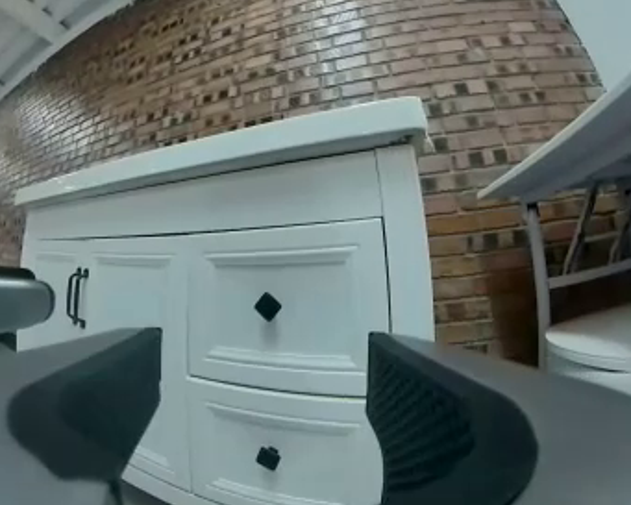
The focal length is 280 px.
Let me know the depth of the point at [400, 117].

About 31.2 cm.

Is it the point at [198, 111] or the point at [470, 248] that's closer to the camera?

The point at [470, 248].

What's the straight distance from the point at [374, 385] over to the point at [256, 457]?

About 37.8 cm.

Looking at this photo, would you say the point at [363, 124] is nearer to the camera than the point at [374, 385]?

No.

